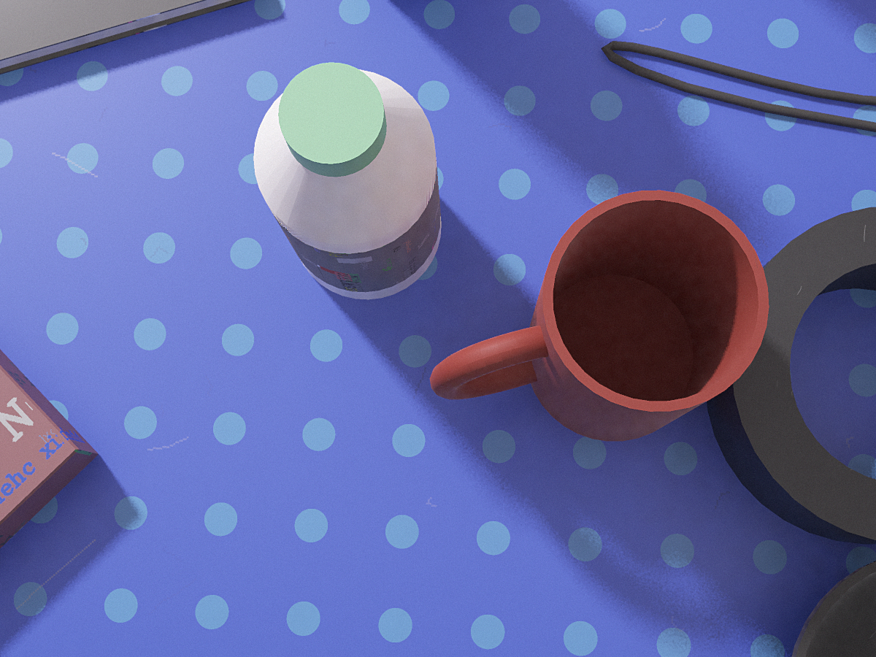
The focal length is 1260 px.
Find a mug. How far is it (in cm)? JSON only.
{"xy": [629, 320], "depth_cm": 47.5}
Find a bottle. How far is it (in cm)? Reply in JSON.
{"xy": [352, 179], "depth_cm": 37.3}
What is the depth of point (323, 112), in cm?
35.8
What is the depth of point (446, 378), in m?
0.40
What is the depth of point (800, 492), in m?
0.42
